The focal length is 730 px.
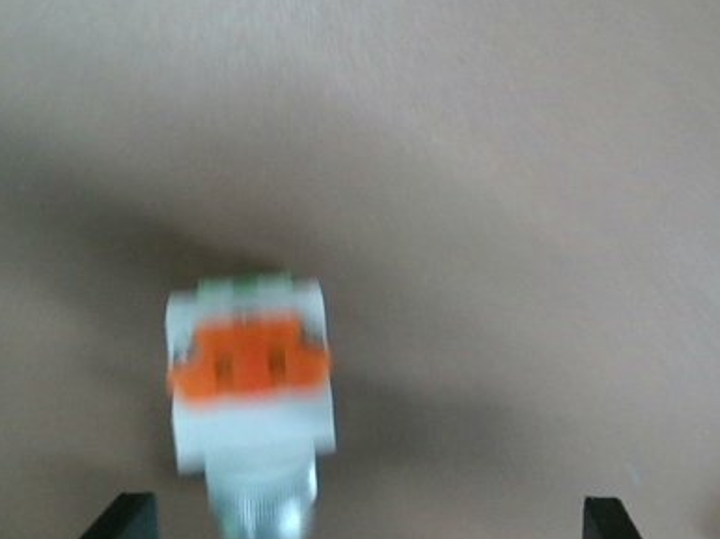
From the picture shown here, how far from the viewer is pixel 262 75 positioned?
17.2 centimetres

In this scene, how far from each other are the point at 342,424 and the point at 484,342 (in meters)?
0.045

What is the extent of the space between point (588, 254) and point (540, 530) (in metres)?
0.088

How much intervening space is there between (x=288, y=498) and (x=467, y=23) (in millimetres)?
125

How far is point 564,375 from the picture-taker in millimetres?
207

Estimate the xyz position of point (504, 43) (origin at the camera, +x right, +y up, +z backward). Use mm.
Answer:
(37, 57, -178)

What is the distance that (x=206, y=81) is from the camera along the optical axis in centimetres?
17.1

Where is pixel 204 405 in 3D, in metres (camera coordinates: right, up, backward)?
(-0.034, -0.030, -0.166)

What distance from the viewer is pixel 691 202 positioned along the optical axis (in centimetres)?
19.8

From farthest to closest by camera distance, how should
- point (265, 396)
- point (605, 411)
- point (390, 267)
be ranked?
1. point (605, 411)
2. point (390, 267)
3. point (265, 396)

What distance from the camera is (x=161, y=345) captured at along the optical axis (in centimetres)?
18.8

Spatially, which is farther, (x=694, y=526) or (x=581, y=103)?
(x=694, y=526)

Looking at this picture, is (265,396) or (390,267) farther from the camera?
(390,267)

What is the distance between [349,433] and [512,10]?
12.0 centimetres

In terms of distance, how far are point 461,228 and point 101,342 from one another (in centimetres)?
9.5

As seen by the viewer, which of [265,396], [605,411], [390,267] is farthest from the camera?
[605,411]

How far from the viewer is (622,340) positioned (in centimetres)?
20.7

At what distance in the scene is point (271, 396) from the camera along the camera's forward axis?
0.548 feet

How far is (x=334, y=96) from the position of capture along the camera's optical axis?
0.578 feet

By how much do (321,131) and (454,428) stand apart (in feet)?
0.300

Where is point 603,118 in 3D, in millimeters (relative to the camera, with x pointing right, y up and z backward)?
(65, 40, -188)

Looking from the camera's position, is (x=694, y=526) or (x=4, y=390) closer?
(x=4, y=390)

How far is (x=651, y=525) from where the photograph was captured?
8.95 inches
